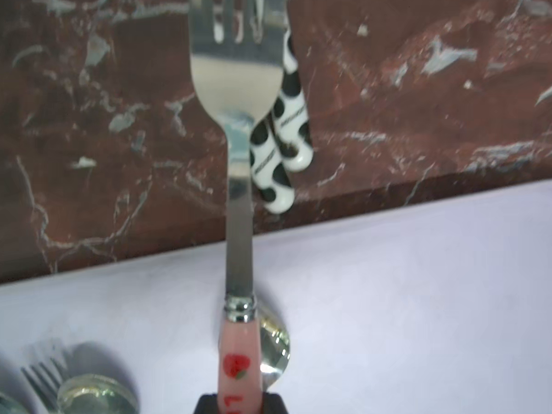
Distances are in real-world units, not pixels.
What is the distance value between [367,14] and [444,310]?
0.142 m

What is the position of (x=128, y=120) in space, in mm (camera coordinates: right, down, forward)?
(-72, -39, 145)

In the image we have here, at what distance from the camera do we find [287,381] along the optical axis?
0.163 metres

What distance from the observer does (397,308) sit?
167 mm

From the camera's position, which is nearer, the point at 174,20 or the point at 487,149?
the point at 174,20

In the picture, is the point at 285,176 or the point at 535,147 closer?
the point at 285,176

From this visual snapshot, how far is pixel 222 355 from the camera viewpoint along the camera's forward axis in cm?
7.8

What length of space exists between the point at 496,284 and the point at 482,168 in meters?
0.056

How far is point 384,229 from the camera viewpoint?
0.161 metres

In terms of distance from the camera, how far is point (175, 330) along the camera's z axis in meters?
0.153

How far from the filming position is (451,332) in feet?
0.561

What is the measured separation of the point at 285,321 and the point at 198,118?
0.106 m

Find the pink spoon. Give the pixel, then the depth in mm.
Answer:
(275, 348), 149 mm

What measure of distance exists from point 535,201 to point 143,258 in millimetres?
190

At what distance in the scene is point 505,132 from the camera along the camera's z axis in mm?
168

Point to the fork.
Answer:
(234, 75)

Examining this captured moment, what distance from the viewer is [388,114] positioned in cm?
16.0

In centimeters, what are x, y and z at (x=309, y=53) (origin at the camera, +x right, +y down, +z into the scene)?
(1.4, -6.7, 15.3)

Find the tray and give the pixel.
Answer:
[465, 291]
